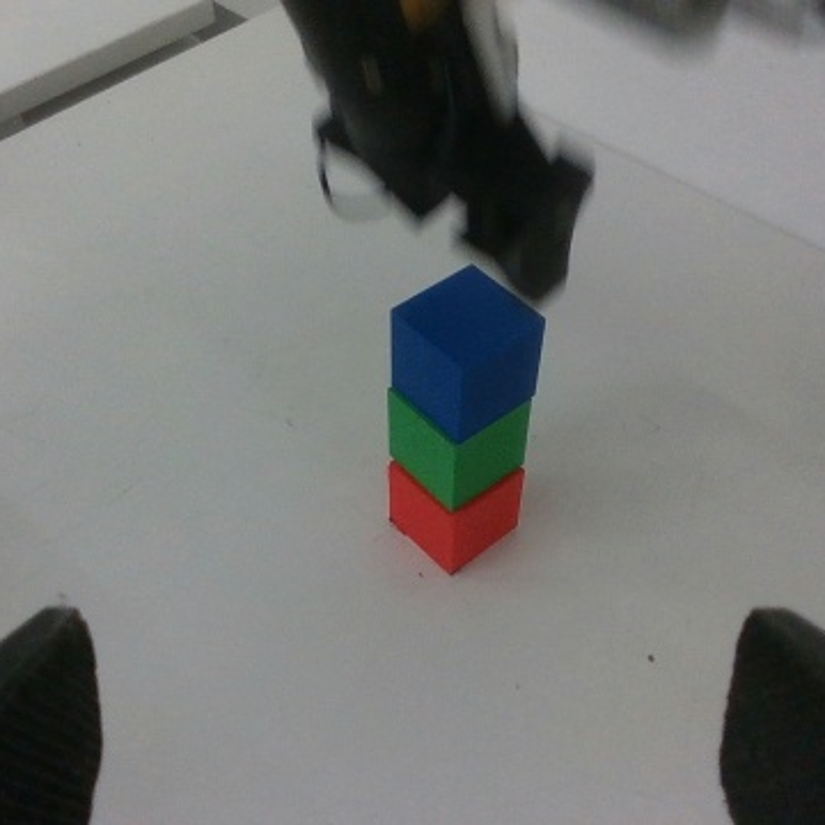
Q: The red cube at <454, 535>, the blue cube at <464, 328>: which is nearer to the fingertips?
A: The blue cube.
